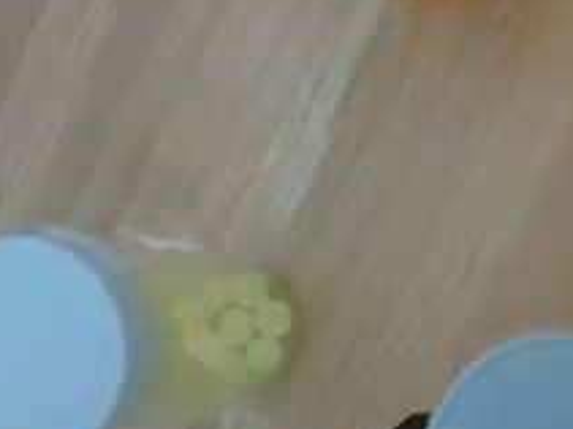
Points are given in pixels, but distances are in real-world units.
Question: distance point (424, 131) and point (226, 278)
Answer: 43 millimeters

Question: Quick one: depth of point (411, 169)?
Answer: 153 millimeters

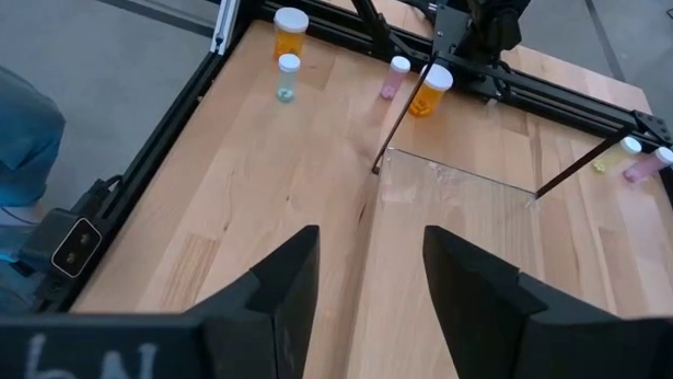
Question: distance point (580, 198) and point (22, 337)
Answer: 621 millimeters

Question: Quick one: depth of point (322, 150)?
Answer: 457 millimeters

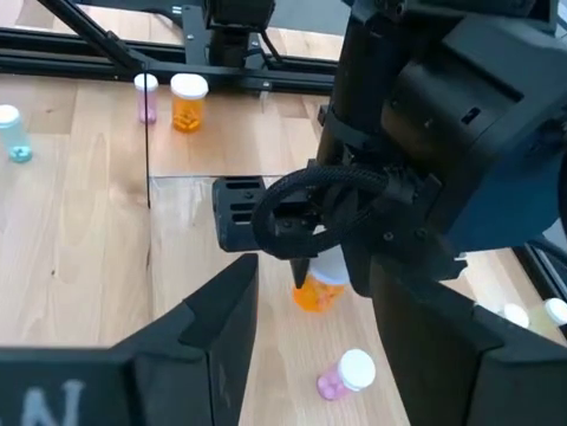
Question: distance point (336, 347) and point (377, 21)
Answer: 269 millimeters

Question: Quick one: depth of point (476, 191)?
Answer: 132 millimeters

